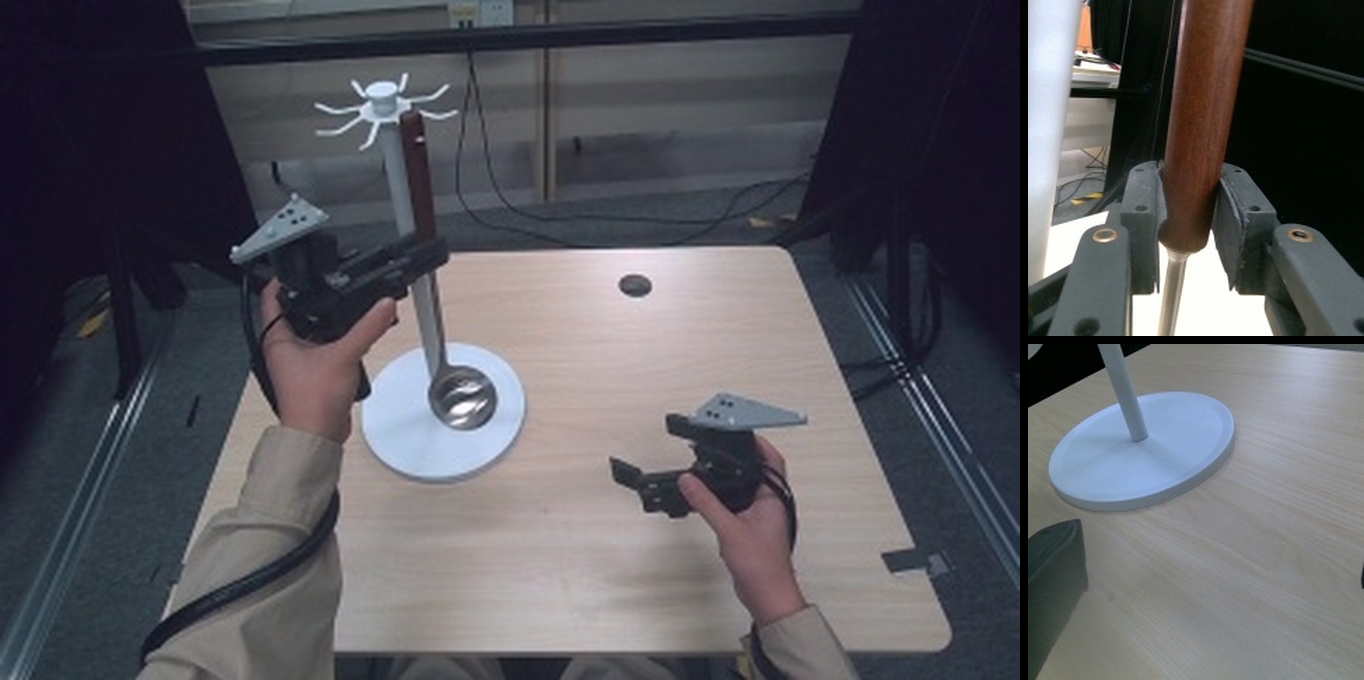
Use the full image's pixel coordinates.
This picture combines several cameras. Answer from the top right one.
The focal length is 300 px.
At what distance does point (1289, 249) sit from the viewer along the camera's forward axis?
70 millimetres

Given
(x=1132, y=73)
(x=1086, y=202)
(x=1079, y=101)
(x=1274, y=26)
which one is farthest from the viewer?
(x=1086, y=202)

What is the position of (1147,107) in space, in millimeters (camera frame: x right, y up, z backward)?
(-240, 298, -1472)

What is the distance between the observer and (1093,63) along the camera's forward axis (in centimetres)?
169.6

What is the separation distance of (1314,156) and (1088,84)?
3.678ft

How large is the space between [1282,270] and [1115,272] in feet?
0.121

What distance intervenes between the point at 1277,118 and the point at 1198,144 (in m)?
1.186

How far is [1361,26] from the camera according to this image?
1.030m

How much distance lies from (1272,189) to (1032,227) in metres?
1.236

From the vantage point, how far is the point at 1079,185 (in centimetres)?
186.7

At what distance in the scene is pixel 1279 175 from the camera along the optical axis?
49.65 inches

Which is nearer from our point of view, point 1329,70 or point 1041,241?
point 1041,241

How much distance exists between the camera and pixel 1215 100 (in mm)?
85

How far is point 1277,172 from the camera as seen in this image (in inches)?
49.67

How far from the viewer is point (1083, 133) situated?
1.740 meters

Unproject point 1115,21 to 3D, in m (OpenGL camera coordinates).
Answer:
(-0.492, 0.892, -1.798)

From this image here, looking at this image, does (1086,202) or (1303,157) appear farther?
(1086,202)

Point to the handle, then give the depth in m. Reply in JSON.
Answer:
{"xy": [1203, 126], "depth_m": 0.087}
